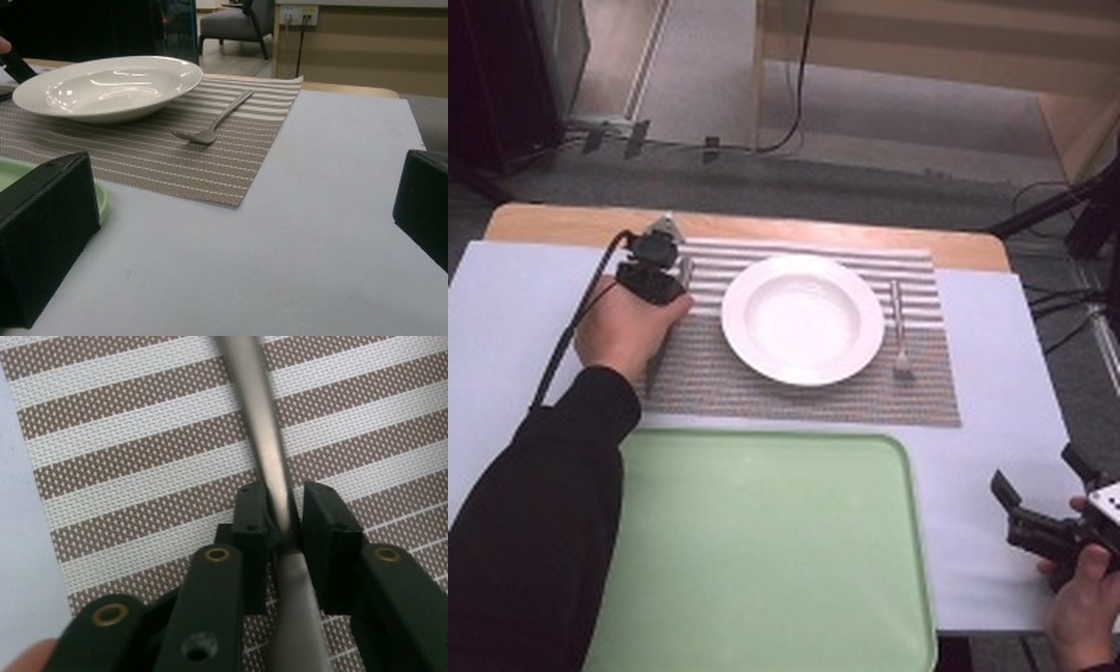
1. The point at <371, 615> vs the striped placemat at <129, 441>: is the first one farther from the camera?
No.
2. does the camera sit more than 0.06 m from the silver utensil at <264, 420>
Yes.
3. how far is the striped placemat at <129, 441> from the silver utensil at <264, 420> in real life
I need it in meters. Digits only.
0.050
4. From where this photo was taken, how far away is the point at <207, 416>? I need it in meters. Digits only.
0.115
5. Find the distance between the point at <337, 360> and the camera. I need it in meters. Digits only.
0.116
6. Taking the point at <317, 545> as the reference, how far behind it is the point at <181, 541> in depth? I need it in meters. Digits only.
0.030
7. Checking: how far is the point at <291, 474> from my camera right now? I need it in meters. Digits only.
0.105
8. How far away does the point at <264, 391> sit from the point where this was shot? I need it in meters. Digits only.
0.111
